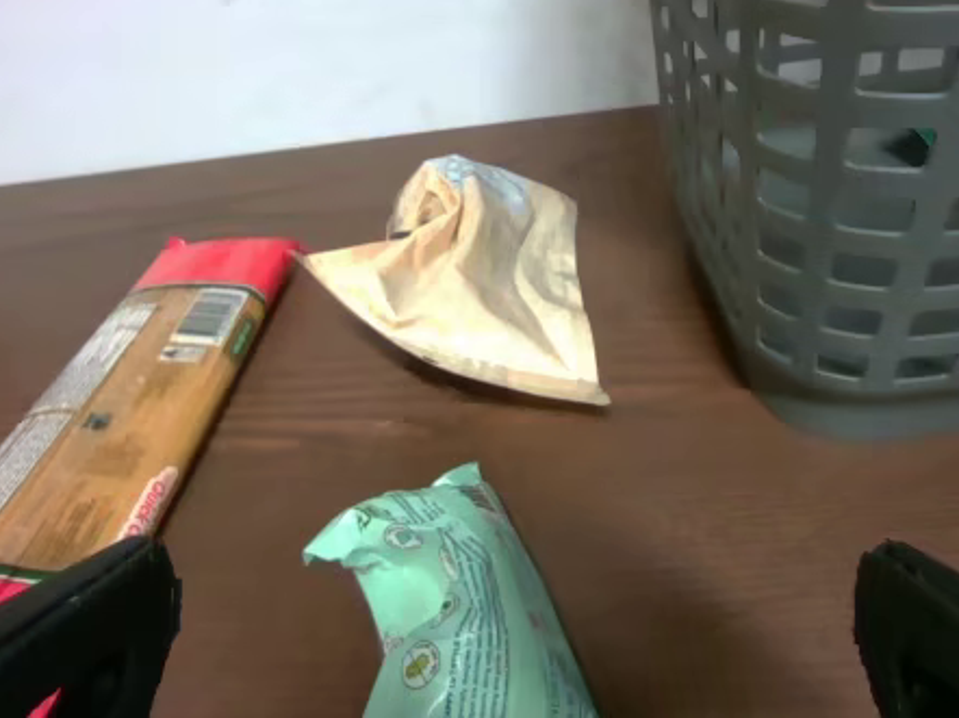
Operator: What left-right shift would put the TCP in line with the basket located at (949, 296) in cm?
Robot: Right by 14.8 cm
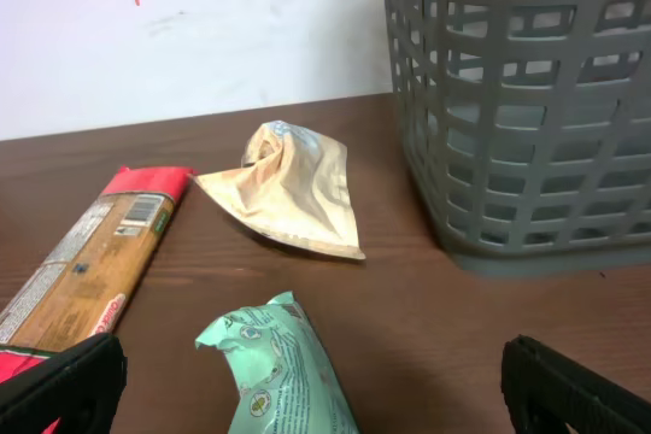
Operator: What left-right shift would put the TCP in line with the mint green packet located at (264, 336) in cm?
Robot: Left by 2.7 cm
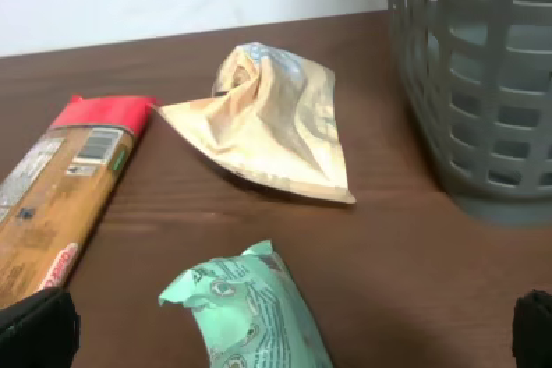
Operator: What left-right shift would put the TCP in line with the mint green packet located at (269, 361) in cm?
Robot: Left by 1.0 cm
